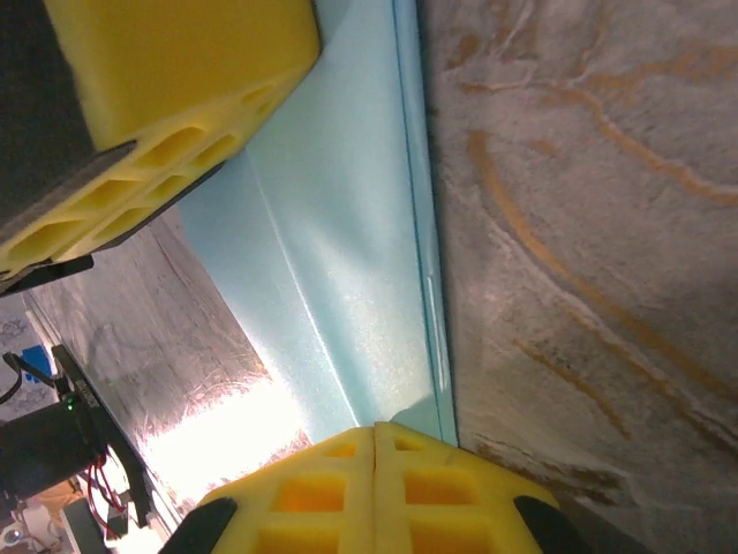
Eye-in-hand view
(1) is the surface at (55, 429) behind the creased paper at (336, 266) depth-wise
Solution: Yes
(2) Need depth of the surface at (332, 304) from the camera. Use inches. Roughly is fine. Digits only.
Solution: 4
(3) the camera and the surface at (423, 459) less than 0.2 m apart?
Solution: Yes
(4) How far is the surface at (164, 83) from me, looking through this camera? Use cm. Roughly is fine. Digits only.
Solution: 6
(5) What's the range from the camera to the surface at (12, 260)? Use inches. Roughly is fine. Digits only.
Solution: 3
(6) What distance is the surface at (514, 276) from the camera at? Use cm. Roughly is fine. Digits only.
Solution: 6
